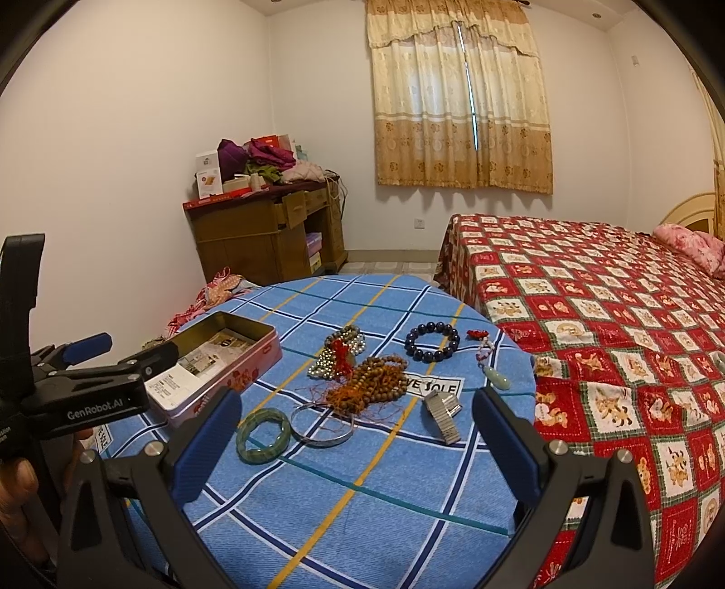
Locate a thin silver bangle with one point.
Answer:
(321, 426)

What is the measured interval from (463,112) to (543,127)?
69.7cm

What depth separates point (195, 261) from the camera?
1.44m

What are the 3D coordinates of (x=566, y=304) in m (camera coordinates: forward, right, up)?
(0.429, 0.418, 0.009)

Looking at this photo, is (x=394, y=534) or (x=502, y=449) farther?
(x=394, y=534)

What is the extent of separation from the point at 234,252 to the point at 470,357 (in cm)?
139.2

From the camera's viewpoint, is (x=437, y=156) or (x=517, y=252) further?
(x=437, y=156)

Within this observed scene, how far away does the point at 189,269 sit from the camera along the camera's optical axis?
54.99 inches

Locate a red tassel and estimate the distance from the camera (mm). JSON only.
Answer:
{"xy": [340, 351], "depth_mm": 357}

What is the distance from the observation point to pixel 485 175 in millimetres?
1820

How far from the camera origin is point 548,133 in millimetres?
1478

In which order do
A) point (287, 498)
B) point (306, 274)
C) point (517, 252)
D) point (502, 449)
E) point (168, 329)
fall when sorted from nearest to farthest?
point (502, 449) → point (287, 498) → point (517, 252) → point (168, 329) → point (306, 274)

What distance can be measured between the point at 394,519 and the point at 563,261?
2.703ft

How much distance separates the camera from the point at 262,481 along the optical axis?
0.21 meters

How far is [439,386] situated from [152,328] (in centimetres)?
140.4

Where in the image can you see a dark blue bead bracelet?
(430,342)

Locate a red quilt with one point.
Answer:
(611, 295)

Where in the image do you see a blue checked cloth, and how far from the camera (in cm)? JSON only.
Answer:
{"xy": [362, 499], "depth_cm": 18.9}

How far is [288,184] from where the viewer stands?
1548mm

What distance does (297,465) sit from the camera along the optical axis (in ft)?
0.76

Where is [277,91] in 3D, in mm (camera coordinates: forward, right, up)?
(1856, -685, 1948)

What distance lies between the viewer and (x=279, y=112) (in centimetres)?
195.6

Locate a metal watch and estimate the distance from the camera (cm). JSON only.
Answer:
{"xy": [444, 412], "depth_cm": 24.6}
